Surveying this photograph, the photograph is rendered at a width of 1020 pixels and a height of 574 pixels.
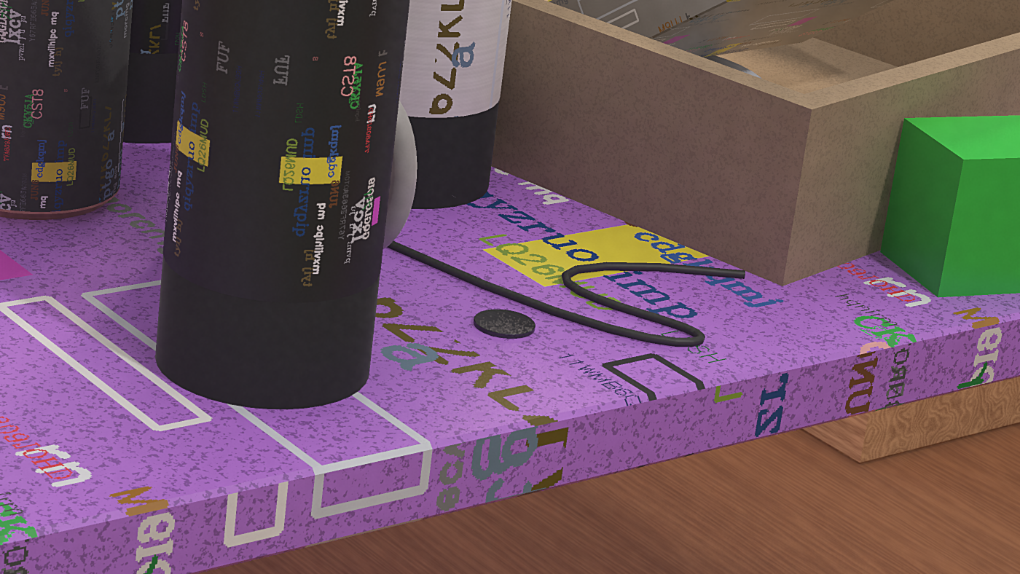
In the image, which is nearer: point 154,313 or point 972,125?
point 154,313

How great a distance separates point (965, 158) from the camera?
44.45 inches

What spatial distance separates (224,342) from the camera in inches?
38.24

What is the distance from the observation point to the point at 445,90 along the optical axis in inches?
45.50

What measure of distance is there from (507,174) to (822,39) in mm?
291

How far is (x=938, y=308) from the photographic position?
1.139 metres

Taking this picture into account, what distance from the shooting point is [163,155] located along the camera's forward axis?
3.925 ft

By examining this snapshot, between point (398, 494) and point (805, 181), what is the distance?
0.817 ft

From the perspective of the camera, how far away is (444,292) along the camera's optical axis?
1094 mm

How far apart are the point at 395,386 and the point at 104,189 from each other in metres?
0.182

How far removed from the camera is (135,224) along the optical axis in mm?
1121

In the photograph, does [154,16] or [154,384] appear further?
[154,16]

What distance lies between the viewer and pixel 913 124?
116.1 centimetres

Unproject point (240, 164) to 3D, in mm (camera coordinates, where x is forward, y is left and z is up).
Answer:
(947, 90, 40)

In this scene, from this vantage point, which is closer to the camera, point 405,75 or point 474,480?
point 474,480

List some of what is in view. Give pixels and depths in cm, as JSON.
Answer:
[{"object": "coin", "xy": [504, 323], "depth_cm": 106.7}]

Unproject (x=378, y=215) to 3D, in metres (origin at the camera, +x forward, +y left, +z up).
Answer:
(0.977, 0.045, 0.025)

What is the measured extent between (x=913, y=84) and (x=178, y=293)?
0.347 m
